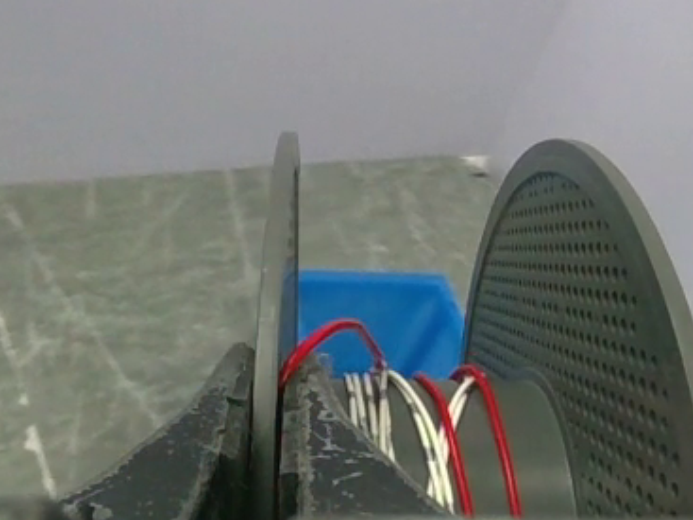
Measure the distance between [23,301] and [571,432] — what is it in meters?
0.590

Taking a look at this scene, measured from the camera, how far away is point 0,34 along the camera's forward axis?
664 mm

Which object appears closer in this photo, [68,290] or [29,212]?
[68,290]

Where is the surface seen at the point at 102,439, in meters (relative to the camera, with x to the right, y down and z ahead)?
(-0.183, 0.135, 0.602)

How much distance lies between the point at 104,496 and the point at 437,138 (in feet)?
3.186

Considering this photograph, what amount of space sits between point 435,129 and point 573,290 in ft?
2.799

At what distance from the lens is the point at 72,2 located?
675 millimetres

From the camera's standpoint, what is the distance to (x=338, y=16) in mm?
819

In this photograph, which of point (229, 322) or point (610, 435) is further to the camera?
point (229, 322)

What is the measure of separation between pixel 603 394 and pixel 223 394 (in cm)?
8.1

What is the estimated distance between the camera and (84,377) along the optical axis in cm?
63.6

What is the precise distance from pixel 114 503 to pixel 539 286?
0.137 meters

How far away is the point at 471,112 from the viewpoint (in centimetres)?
102.3

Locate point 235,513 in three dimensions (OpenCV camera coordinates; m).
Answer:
(-0.011, 0.026, 0.083)

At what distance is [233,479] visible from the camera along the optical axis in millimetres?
93

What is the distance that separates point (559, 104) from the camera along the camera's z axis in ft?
3.254

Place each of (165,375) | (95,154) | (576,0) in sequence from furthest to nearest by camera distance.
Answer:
(576,0) > (95,154) > (165,375)

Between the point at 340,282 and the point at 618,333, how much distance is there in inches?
19.51

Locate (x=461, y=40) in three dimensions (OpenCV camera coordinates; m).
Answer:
(0.128, -0.246, 0.924)

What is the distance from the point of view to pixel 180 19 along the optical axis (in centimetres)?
73.5

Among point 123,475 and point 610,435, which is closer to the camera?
point 123,475

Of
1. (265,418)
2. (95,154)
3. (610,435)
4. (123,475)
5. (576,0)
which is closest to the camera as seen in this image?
(123,475)

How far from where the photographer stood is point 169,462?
9.1cm
